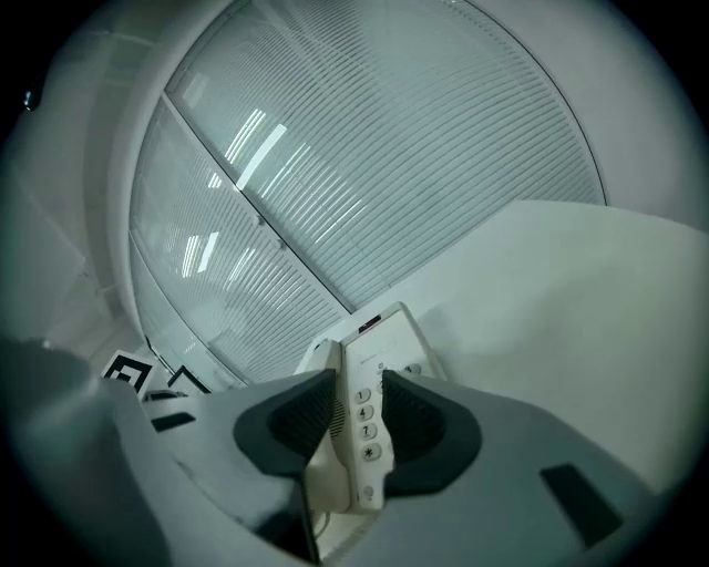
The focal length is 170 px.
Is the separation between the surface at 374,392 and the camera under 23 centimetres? yes
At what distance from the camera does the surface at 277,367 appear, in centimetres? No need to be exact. Around 83 centimetres.
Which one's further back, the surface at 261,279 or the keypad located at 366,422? It would be the surface at 261,279.
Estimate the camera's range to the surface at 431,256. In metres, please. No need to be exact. That's 0.47 metres.
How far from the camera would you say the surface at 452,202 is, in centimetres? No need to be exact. The camera is 40 centimetres from the surface at 452,202.
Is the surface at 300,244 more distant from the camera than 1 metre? no
